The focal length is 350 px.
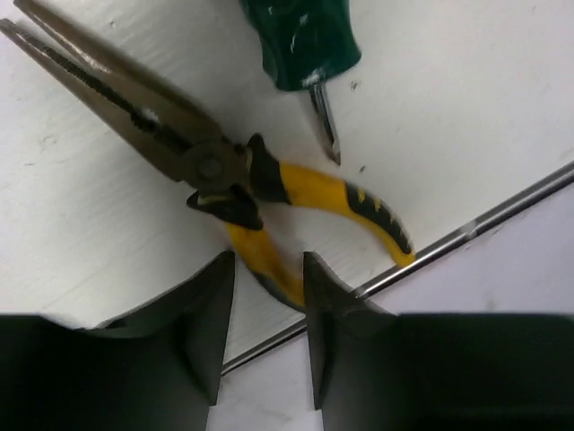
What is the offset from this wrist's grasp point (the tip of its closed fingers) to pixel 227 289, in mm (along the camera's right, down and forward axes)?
(-15, 11, -12)

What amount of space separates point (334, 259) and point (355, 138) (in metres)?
0.061

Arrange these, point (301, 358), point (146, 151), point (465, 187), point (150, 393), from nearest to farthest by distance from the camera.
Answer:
point (150, 393) < point (146, 151) < point (465, 187) < point (301, 358)

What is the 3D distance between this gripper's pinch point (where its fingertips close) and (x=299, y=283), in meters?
0.020

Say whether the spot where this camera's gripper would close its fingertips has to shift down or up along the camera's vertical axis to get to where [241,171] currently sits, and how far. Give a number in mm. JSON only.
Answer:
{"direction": "up", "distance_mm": 32}

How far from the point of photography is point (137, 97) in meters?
0.096

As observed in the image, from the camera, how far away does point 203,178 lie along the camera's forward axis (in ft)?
0.372

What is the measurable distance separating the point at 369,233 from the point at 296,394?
5.33 inches

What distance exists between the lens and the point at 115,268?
0.138 meters

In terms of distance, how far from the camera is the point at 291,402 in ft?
0.789

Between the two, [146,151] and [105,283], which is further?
[105,283]

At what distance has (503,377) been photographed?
0.030m

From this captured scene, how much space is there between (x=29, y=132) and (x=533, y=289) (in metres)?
0.291

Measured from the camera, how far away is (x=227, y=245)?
0.147 m

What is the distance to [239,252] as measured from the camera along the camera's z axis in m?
0.139

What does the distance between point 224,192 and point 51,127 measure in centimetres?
5.4

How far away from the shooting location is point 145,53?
0.098m

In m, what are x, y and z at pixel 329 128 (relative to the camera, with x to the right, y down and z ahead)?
(0.018, -0.032, 0.126)

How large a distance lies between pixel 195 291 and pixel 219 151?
43 mm

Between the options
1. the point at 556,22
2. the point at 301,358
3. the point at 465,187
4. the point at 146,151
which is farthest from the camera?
the point at 301,358

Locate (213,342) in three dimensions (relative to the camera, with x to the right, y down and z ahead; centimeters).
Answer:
(-2.1, 3.9, 11.0)

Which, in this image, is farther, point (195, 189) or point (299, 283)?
point (299, 283)

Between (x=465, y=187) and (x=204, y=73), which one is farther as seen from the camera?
(x=465, y=187)

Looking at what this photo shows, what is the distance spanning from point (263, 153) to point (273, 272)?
52 millimetres

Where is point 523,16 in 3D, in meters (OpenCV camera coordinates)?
(0.085, -0.071, 0.122)

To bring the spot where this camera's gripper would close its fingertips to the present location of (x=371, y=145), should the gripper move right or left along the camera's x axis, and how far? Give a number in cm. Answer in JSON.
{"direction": "right", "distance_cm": 4.1}

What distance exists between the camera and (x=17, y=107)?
98 millimetres
